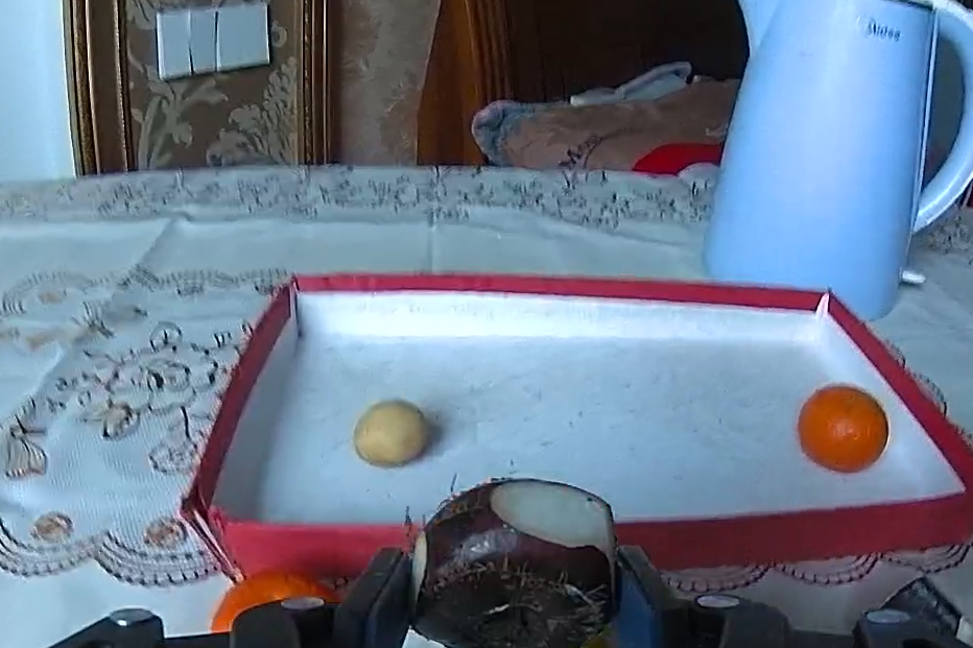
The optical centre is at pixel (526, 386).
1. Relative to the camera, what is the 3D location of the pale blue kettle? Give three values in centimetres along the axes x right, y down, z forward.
(20.8, -15.1, 46.3)
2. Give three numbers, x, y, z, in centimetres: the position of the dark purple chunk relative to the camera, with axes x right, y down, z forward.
(0.2, 3.0, 12.7)
